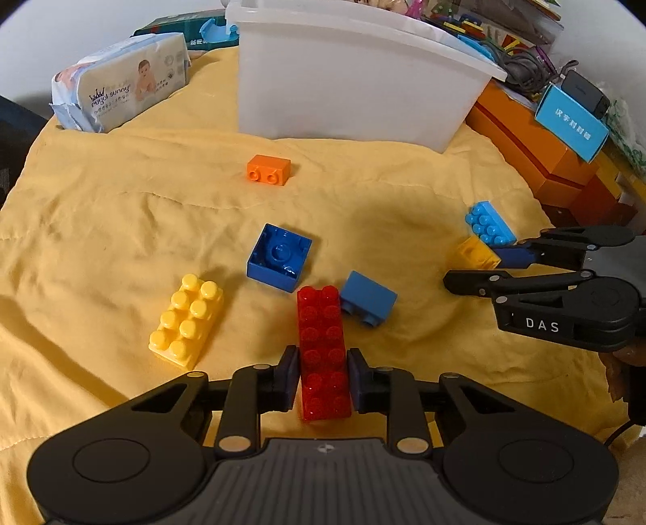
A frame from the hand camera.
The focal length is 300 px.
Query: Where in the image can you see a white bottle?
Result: not in this picture
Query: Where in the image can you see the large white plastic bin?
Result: [347, 76]
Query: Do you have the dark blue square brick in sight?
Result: yes
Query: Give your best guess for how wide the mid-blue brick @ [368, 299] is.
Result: approx. 3.2 cm
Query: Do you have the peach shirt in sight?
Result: no
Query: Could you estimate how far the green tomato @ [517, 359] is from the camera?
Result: no green tomato in this image
